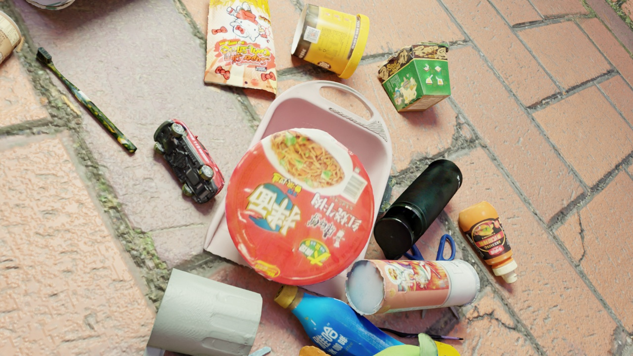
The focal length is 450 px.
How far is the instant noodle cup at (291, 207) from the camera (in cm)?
58.2
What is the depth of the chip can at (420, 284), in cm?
62.8
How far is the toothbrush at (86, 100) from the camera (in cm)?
59.7
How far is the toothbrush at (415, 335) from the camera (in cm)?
65.7
